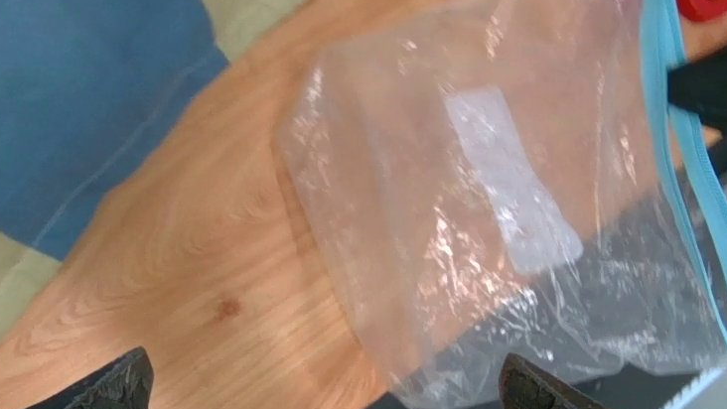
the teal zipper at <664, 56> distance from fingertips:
283 mm
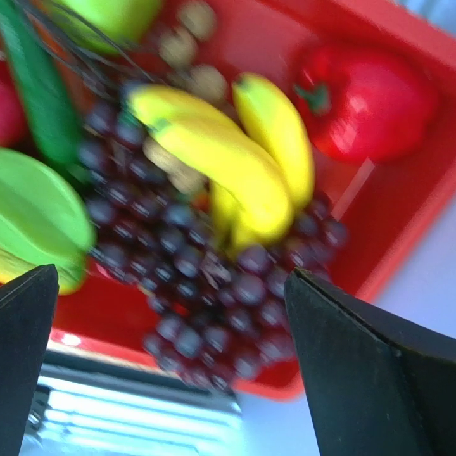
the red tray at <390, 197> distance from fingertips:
237 mm
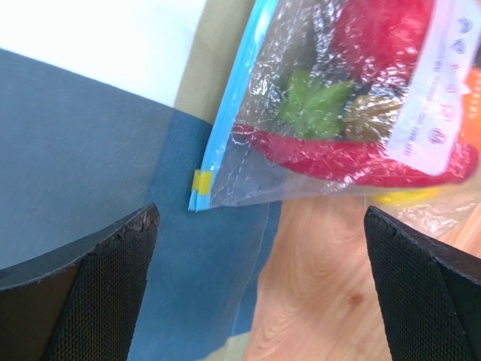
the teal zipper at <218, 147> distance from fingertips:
79 mm
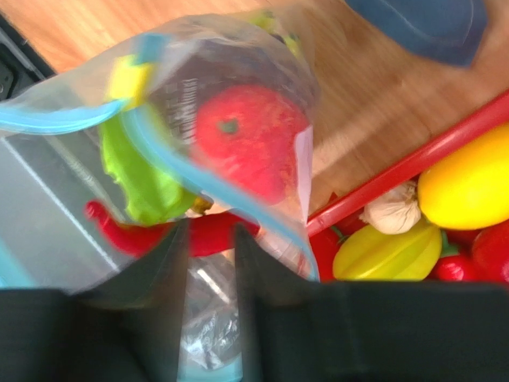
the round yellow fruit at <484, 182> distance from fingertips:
201 mm
